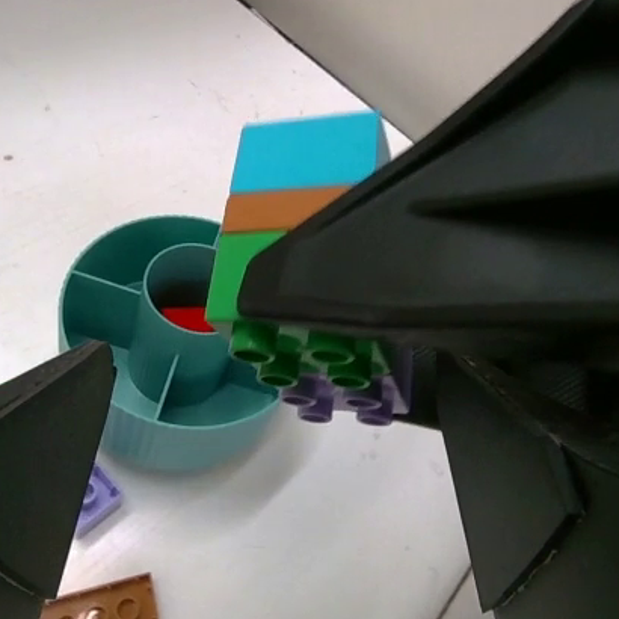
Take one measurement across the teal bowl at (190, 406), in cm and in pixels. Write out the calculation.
Physical span ≈ 15.9 cm
Edge pixels: (119, 228), (203, 469)
Span in the image = √((203 - 119)² + (469 - 228)²) = 255 px
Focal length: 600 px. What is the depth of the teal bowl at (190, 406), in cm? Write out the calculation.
Depth = focal length · physical span / span in the image = 600 · 15.9 / 255 = 37.4 cm
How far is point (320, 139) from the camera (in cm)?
12.4
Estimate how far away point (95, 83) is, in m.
0.58
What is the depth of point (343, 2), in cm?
73.8
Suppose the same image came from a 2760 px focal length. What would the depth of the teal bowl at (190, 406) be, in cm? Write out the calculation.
Depth = focal length · physical span / span in the image = 2760 · 15.9 / 255 = 172.1 cm
